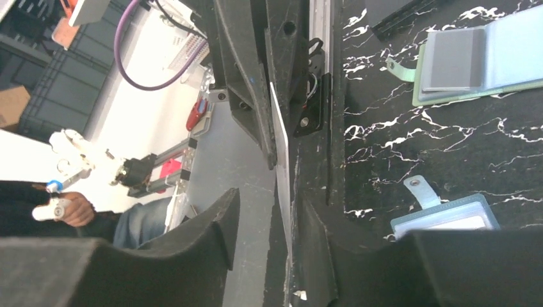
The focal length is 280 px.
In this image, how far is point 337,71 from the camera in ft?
1.758

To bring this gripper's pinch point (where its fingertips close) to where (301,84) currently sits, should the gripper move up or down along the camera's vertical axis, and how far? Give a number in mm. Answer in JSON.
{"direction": "up", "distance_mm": 73}

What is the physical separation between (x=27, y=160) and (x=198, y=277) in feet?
7.383

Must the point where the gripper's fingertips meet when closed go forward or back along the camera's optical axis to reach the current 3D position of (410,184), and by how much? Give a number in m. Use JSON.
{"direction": "forward", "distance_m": 0.207}

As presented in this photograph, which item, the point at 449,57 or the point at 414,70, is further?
the point at 414,70

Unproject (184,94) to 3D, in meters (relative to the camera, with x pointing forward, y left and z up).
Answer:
(2.232, 0.708, 0.495)

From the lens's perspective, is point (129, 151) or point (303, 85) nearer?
point (303, 85)

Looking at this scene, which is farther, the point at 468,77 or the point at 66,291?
the point at 468,77

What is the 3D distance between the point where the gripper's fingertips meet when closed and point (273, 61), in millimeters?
76

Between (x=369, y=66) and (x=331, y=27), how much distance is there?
17.3 cm

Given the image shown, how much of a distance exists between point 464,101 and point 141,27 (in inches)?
102.87

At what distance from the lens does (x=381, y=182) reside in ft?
1.271

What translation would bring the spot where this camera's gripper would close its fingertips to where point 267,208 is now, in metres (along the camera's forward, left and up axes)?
(0.390, 0.006, -0.081)

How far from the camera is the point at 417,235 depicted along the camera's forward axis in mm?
34

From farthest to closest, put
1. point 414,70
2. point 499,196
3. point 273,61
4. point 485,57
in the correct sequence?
point 414,70 > point 485,57 > point 499,196 > point 273,61

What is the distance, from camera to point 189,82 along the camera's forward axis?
3.528 feet

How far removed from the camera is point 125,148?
193.0 cm

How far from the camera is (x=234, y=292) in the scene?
0.522 metres

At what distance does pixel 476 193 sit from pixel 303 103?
23.1 centimetres

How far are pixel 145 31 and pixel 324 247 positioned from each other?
2.735m

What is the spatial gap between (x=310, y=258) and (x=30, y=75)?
2.732 meters

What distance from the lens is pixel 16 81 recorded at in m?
2.002

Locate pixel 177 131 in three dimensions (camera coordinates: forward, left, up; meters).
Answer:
(2.133, 0.725, 0.192)

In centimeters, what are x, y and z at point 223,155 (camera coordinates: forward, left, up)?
(74.2, 13.0, 0.2)

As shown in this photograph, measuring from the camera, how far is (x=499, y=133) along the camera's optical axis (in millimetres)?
305

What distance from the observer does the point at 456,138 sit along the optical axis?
1.105ft

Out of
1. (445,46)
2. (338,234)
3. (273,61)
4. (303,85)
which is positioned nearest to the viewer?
(338,234)
